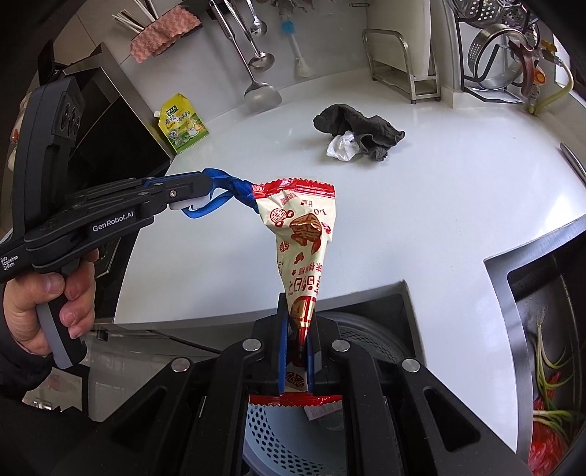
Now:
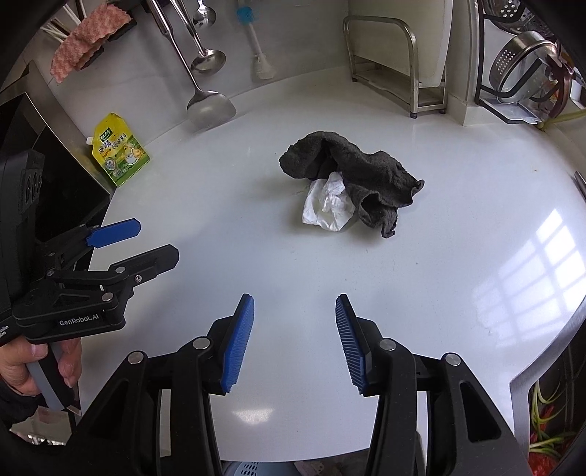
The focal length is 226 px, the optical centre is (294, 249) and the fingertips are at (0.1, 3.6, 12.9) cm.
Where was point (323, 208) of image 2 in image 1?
[339, 147]
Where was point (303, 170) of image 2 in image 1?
[328, 127]
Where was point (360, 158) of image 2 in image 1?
[362, 118]
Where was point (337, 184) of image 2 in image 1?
[348, 135]
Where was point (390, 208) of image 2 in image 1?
[381, 146]
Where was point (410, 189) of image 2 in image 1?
[395, 137]
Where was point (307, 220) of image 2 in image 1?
[329, 154]
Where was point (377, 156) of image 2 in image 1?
[373, 118]
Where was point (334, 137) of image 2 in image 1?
[345, 106]
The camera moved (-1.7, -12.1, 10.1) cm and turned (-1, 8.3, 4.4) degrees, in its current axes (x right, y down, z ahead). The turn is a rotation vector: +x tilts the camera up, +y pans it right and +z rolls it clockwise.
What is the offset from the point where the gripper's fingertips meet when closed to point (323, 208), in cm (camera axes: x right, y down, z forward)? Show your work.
In image 1: (339, 147)
Lens distortion: too large to triangulate
Estimated depth ≈ 20.3 cm
Right of the camera = (x − centre x) × depth / focal length = (323 − 294) × 20.3 / 226 = 2.6 cm
Down from the camera = (y − centre y) × depth / focal length = (208 − 249) × 20.3 / 226 = -3.7 cm
From the fingertips = (right, down, depth) − fingertips = (2.6, -3.7, 20.3) − (0.1, 3.6, 12.9) = (2.5, -7.3, 7.4) cm
Would closing now pinch that exact spot? no
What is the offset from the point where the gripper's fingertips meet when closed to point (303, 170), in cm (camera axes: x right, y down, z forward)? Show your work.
In image 1: (328, 127)
Lens distortion: too large to triangulate
Estimated depth ≈ 20.9 cm
Right of the camera ≈ 0.9 cm
Down from the camera ≈ -7.7 cm
From the fingertips = (right, down, depth) − fingertips = (0.9, -7.7, 20.9) − (0.1, 3.6, 12.9) = (0.8, -11.3, 8.0) cm
Would closing now pinch that exact spot? no
